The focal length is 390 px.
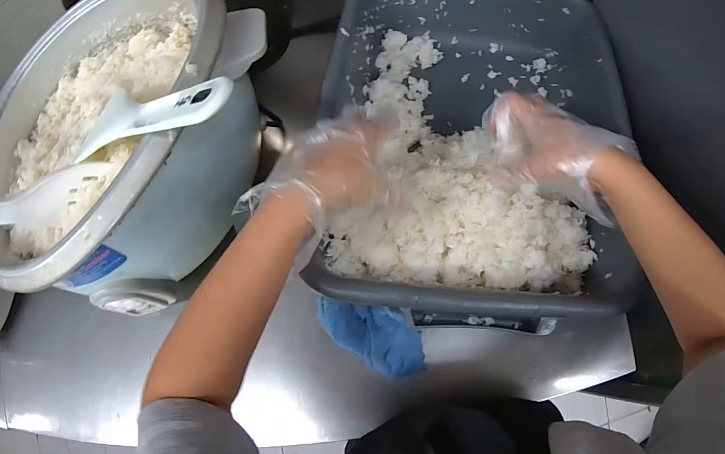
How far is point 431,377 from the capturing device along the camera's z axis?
1.507ft

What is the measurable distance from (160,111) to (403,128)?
0.352m

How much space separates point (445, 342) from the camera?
0.474 meters

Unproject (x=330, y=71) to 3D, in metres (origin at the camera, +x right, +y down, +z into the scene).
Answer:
(-0.042, -0.185, 0.445)

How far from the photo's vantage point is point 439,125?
56.0 cm

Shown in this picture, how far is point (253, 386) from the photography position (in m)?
0.494

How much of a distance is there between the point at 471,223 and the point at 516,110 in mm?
142

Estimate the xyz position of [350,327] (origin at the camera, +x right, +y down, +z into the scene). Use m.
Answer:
(-0.016, 0.117, 0.451)

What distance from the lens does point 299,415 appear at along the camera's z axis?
479mm

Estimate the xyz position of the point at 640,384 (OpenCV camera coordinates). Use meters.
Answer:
(0.458, 0.262, 0.497)

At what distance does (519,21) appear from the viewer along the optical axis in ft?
1.792

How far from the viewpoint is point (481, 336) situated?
0.469m

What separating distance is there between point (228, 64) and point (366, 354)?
0.357m

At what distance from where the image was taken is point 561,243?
42.6 cm

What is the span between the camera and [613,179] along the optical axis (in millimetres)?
272
